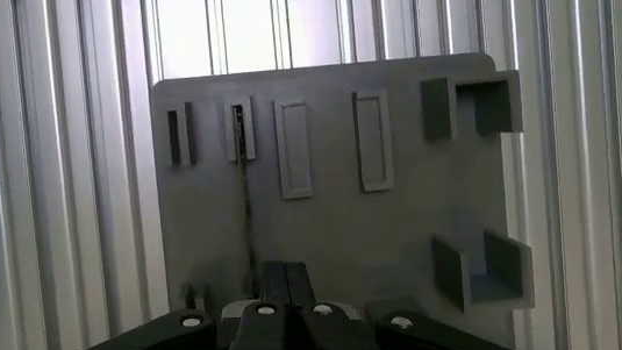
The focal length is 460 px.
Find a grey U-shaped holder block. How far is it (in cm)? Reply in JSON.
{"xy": [507, 281], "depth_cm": 25.3}
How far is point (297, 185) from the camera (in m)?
0.27
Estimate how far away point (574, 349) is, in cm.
28.5
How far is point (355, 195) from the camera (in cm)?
27.3
